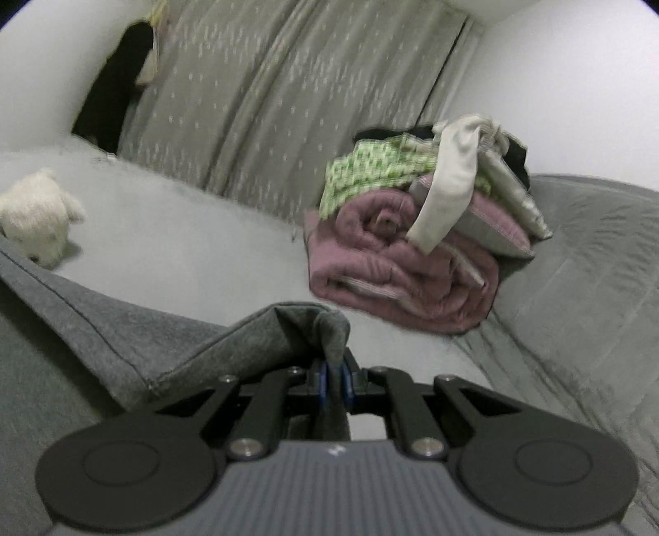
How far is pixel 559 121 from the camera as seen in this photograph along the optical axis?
35.85 inches

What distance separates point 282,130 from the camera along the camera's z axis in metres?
2.008

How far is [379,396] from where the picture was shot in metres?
0.091

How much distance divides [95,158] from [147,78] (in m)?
1.258

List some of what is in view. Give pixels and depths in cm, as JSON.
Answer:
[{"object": "rolled pink blanket", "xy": [391, 264], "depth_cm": 74.5}]

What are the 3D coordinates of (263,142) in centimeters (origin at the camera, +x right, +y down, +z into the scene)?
(-52.2, -102.6, 200.5)

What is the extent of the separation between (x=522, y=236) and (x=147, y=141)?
2.478 metres

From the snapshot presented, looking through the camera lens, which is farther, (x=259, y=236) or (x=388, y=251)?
(x=259, y=236)

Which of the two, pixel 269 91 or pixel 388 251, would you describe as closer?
pixel 388 251

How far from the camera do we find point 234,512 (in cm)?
3.8

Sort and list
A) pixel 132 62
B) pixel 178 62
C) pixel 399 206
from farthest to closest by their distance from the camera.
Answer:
pixel 178 62
pixel 132 62
pixel 399 206

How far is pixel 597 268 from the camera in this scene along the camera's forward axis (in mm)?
556

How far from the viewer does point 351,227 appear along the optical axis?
736 mm

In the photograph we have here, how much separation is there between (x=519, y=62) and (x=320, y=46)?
1415 mm

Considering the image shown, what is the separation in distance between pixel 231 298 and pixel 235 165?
1.824m

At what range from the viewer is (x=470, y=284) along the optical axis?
0.784 meters

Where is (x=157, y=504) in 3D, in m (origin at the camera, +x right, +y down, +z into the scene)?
(-0.030, 0.037, 0.035)

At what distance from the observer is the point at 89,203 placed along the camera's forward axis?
59.4 cm
